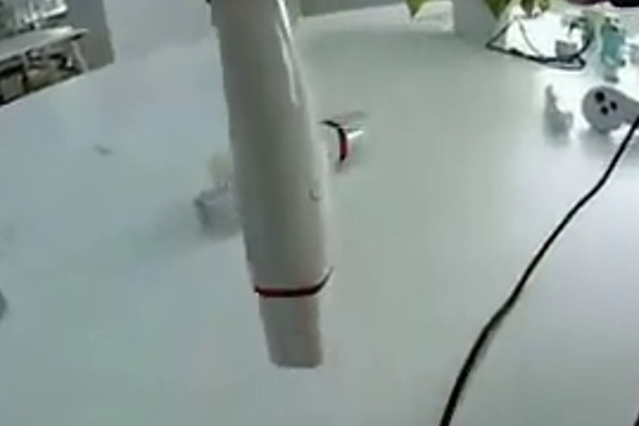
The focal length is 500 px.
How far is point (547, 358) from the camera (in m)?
0.265
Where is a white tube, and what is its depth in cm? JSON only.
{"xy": [271, 124], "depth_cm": 14.6}
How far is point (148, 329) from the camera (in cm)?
31.9
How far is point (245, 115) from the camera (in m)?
0.146
